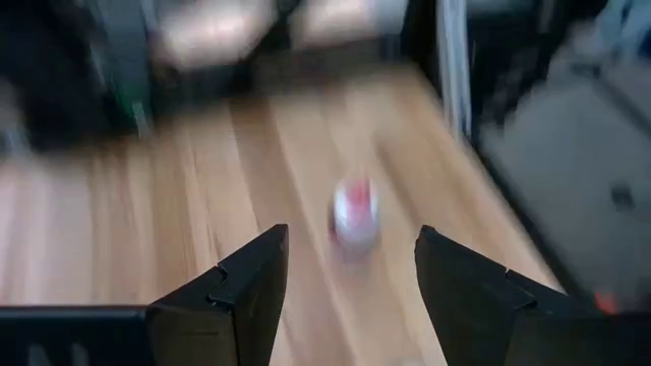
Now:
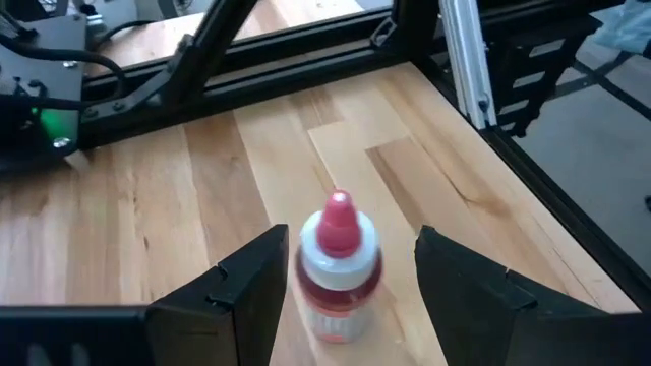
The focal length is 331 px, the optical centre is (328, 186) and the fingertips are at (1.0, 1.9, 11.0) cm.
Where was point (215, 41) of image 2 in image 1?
[262, 40]
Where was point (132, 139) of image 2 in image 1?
[188, 114]
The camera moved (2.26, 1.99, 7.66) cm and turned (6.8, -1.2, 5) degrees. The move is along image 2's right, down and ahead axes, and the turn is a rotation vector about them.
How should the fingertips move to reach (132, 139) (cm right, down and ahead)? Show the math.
Same point in image 1: (188, 114)
Lens distortion: small
Without the rotation = (188, 114) rotated by (-6.8, 1.2, -5) degrees = (194, 166)
Parallax in x = 194 − 132 = 62 px
Pixels from centre = 194 − 328 = -134 px
Depth = (focal length × move right − pixels from centre × move ahead) / parallax = (331 × 2.26 − (-134) × 7.66) / 62 = (748.06 − (-1026.44)) / 62 = 1774.5 / 62 = 28.6 cm
Right of the camera ≈ -17.1 cm
Down from the camera ≈ -4.1 cm
From the fingertips = (right, down, depth) − fingertips = (-17.1, -4.1, 28.6) − (1.0, 1.9, 11.0) = (-18.1, -6.0, 17.6) cm
Would the fingertips close on that exact spot? no
